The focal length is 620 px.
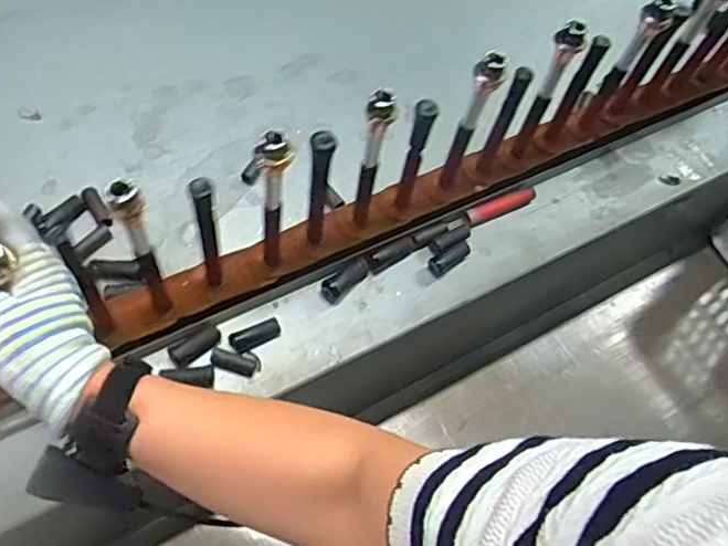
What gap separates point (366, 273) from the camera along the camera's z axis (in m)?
0.65

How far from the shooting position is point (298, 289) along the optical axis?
0.63m

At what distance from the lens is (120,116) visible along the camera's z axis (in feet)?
2.40

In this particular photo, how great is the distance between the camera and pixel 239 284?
61.2 cm

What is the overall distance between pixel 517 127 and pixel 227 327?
0.39 metres

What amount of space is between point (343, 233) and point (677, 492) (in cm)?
45.8

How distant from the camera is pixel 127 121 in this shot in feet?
2.39

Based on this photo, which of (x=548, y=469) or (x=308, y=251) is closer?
(x=548, y=469)

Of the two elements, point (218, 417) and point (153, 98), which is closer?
point (218, 417)

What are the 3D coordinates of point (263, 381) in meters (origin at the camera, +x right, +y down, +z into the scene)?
(-0.094, 0.102, 0.580)

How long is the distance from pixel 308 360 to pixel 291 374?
0.02 m

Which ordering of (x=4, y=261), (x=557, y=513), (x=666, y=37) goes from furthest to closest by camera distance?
(x=666, y=37) → (x=4, y=261) → (x=557, y=513)

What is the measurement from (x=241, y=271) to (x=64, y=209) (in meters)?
0.19

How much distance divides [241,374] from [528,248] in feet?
1.14

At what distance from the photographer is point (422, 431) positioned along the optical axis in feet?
2.54

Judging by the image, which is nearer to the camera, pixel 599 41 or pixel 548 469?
pixel 548 469

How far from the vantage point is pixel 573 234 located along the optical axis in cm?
73.1

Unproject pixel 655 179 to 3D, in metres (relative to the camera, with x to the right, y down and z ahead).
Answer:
(0.367, -0.117, 0.794)

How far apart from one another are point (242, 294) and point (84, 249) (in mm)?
159

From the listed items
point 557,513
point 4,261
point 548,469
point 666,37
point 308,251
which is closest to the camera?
point 557,513

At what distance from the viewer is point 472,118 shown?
2.006 feet

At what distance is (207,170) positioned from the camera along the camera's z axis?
0.69 metres

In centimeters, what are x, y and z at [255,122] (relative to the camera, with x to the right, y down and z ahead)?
(-12.9, -17.9, 74.0)
